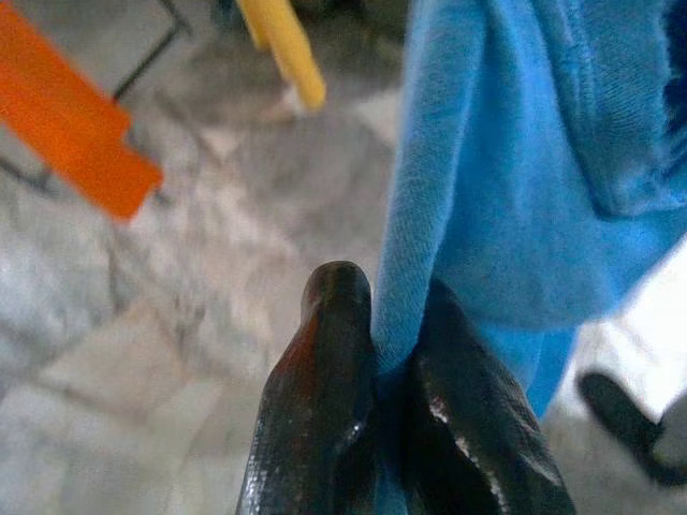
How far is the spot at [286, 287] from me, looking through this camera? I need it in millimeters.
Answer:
808 mm
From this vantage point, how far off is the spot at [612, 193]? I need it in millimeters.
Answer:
113 mm
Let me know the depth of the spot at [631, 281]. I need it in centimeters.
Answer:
13.3 cm
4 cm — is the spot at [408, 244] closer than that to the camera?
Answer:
No
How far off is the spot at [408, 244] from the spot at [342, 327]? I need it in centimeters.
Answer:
1.6 cm
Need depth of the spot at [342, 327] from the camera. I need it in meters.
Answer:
0.066 m
